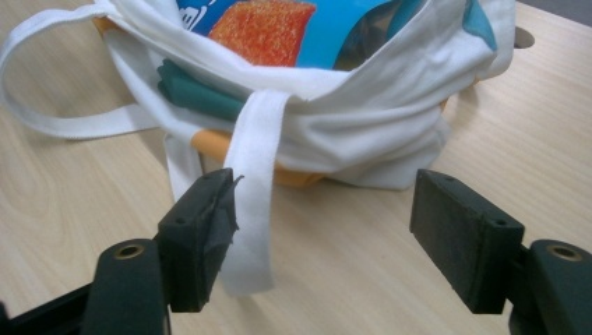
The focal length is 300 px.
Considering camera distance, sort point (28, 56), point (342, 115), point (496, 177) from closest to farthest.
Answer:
1. point (342, 115)
2. point (496, 177)
3. point (28, 56)

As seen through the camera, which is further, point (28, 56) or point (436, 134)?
point (28, 56)

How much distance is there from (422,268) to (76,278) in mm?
213

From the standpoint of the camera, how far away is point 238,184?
0.349ft

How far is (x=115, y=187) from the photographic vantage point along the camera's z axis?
8.72 inches

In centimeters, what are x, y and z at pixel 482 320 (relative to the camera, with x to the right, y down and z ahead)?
(10.5, 8.6, 17.0)

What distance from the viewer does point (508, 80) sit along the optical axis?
0.948 feet

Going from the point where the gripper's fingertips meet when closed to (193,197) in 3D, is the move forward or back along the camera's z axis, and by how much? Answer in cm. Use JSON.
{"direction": "back", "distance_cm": 3.3}

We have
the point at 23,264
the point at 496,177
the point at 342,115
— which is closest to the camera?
the point at 342,115

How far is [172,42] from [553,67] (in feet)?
1.155

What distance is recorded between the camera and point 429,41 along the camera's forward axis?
158 millimetres

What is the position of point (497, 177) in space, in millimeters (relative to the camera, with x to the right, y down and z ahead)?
(151, 8, 225)

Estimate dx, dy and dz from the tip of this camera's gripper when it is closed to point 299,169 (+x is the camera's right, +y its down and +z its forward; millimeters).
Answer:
(-7, -5, 53)

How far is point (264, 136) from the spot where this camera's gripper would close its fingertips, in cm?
3.6

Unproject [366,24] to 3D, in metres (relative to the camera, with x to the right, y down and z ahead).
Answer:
(0.045, -0.090, 0.190)

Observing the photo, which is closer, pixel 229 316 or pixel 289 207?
pixel 229 316

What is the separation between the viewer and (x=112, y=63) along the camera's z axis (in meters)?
0.306

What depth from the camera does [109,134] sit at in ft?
0.818

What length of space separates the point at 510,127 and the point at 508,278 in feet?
0.768

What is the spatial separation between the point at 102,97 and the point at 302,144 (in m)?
0.223

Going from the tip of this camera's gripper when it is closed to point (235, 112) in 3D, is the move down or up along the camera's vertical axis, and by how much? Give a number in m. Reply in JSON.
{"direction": "up", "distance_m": 0.037}

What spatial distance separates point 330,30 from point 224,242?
0.440ft

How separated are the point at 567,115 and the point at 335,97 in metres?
0.244

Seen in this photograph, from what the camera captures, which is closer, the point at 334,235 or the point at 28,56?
the point at 334,235

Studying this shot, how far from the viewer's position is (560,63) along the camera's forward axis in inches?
11.94

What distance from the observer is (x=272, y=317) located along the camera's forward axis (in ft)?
0.561

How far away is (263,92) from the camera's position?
0.143m
